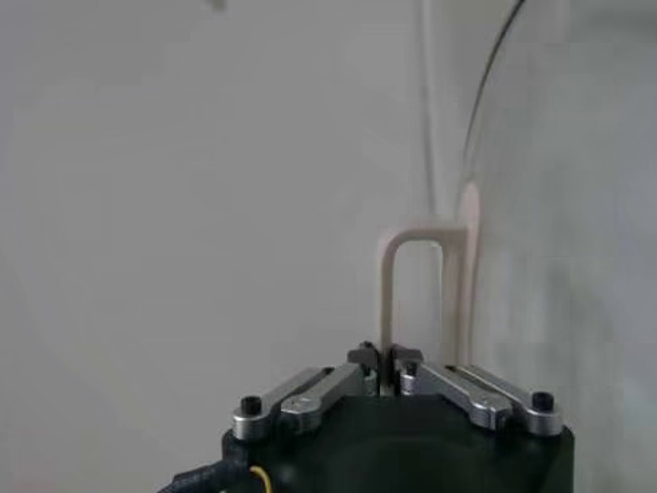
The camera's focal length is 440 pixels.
* **point (605, 243) camera range:** 8 inches
* **point (590, 397) depth value:** 8 inches
* **estimated 3D distance, point (257, 375) to point (590, 397):** 19 inches
* **point (605, 243) ↔ point (92, 135) distance:** 24 inches
* **point (147, 91) camera distance:** 23 inches
